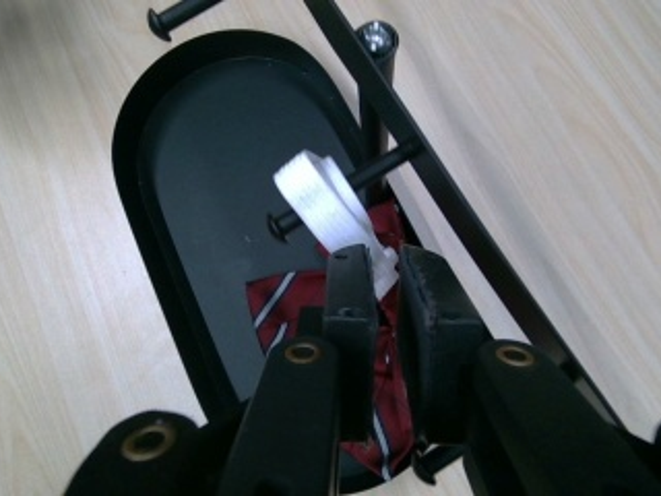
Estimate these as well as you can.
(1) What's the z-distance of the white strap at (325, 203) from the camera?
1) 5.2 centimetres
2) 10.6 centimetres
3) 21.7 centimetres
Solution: 2) 10.6 centimetres
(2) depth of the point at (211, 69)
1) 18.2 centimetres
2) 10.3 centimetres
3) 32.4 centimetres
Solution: 3) 32.4 centimetres
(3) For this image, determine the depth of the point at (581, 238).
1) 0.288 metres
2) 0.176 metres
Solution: 1) 0.288 metres
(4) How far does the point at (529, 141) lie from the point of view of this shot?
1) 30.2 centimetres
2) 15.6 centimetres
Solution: 1) 30.2 centimetres
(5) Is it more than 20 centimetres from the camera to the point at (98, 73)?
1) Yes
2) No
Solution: 1) Yes
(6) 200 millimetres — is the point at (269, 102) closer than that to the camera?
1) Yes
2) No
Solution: 2) No
